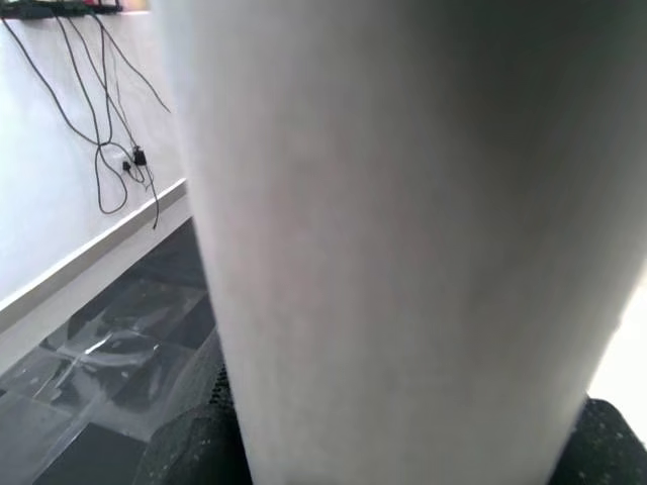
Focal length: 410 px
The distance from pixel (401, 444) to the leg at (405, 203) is 3.6cm.
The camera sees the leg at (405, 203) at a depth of 4.2cm.
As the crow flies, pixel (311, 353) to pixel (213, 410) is 2.7cm.
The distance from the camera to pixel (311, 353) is 5.3cm.
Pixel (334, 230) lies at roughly 4.5cm from the camera.
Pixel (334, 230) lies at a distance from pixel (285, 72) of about 1.7cm.
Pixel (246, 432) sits 6.8cm from the camera.
